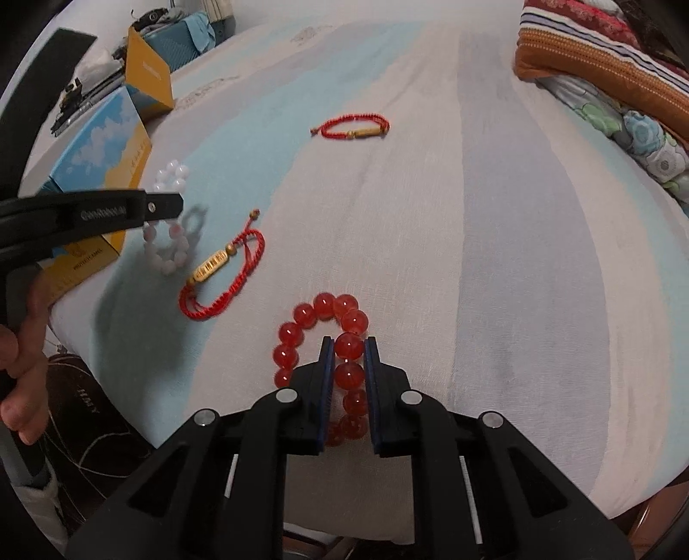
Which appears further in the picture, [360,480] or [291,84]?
[291,84]

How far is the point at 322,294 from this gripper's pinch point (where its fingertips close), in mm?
42

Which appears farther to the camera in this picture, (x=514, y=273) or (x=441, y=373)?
(x=514, y=273)

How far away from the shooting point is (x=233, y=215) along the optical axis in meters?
0.195

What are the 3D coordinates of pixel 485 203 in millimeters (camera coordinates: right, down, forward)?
(112, -66, 197)

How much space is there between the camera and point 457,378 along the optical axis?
0.135 meters

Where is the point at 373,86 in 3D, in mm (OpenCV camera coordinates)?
(34, -307, 337)

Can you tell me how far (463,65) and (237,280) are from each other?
0.717m

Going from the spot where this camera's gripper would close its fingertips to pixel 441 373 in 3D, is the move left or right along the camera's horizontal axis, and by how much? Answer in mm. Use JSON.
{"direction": "right", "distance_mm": 49}

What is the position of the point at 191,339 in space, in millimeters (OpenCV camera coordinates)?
(-106, 39, 149)

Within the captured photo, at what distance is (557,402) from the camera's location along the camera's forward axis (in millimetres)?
120

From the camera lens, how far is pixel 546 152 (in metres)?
0.253

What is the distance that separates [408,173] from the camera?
8.31 inches

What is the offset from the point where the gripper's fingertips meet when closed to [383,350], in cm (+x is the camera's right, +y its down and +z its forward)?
(1.6, 0.2, 1.6)

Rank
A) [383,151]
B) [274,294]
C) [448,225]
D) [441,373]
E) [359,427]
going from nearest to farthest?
[359,427], [441,373], [274,294], [448,225], [383,151]

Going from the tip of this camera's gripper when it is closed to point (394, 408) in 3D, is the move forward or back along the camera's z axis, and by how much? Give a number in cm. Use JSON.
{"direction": "back", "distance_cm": 5.8}

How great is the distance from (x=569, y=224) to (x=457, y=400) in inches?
7.95

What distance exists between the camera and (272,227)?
18.7 cm

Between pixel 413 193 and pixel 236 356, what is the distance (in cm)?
17.4

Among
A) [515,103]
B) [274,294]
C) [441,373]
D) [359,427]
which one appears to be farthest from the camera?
[515,103]

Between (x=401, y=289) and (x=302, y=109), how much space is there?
277mm

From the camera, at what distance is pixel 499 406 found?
0.410ft

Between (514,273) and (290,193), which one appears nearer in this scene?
(514,273)

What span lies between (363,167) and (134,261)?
0.741 ft

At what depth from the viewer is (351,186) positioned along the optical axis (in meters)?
0.204

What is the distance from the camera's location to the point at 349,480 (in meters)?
0.111

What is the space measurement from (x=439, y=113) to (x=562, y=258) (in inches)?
9.26
